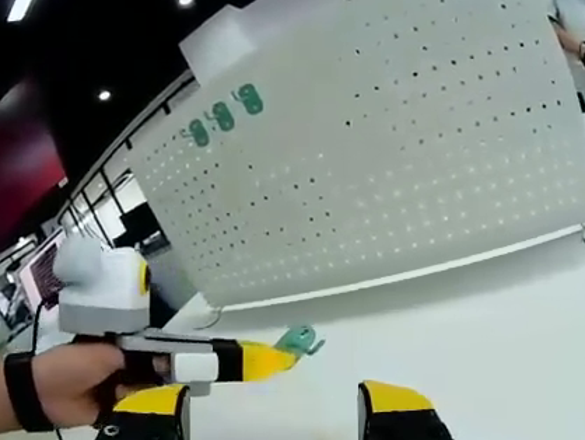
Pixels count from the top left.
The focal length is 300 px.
> Tell me the distance from the viewpoint to point 289,136. I need it in inches.
Approx. 15.1 inches.
> How far away from the viewer does point 256,212 sit, in inches?
Approx. 17.7 inches.
> Depth of point 504,407 from the viewer, in inches?
Approx. 6.1 inches.
> Point 395,72 is how far from the camera, in inches?
Approx. 11.9 inches.
> how far away is point 414,121 from the camera in this shot
I need it in inches.
Approx. 12.6 inches.
> Which is farther out, point 244,436 or point 388,159?
Point 388,159.
> Can you measure point 244,436 to point 289,136, in inches?
Approx. 14.4 inches.
